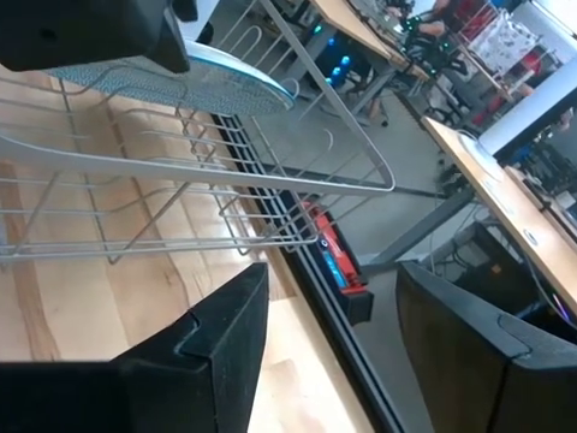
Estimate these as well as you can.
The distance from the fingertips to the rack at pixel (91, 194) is 28.5 cm.
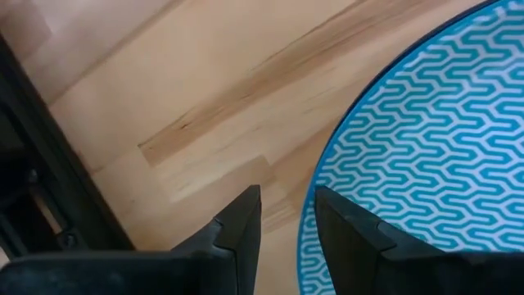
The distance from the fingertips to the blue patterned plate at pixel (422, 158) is 7.1 cm.
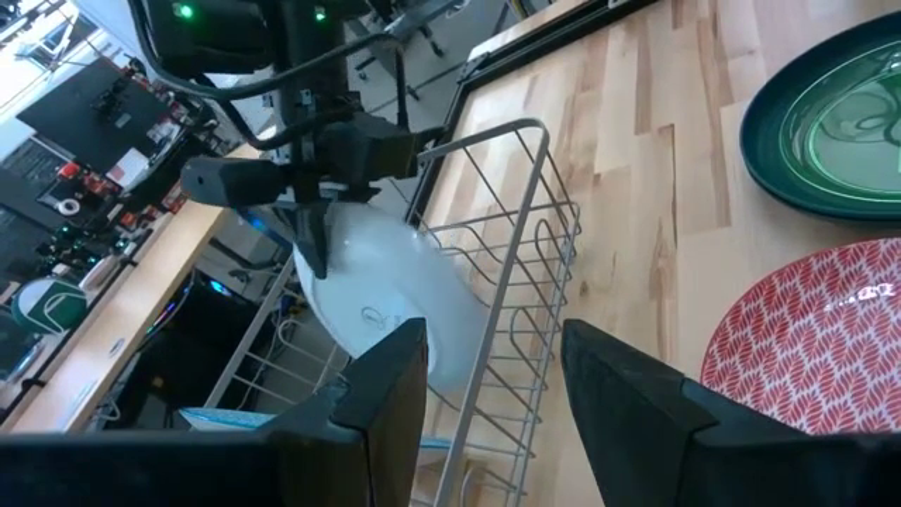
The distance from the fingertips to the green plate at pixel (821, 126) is 39.8 cm.
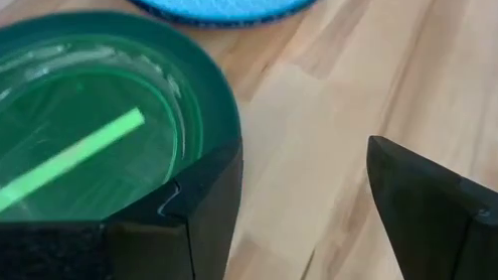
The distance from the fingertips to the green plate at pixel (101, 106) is 17.7 cm.
